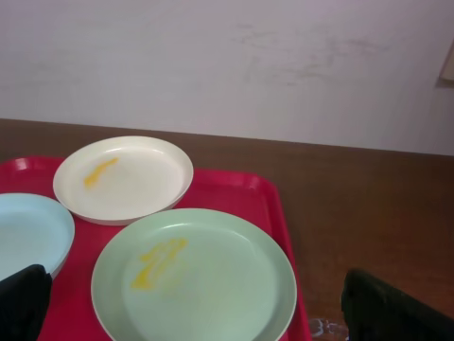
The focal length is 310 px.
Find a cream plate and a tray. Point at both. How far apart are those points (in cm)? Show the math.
Cream plate: at (124, 178), depth ~ 44.7 cm
Tray: at (249, 193), depth ~ 43.6 cm
Difference across the image ~ 18.1 cm
Depth difference = 44.7 - 43.6 = 1.1 cm
Distance = sqrt(difference across the image**2 + depth difference**2) = sqrt(18.1**2 + 1.1**2) = 18.1 cm
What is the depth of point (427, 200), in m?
0.441
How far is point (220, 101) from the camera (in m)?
0.588
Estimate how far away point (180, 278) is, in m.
0.300
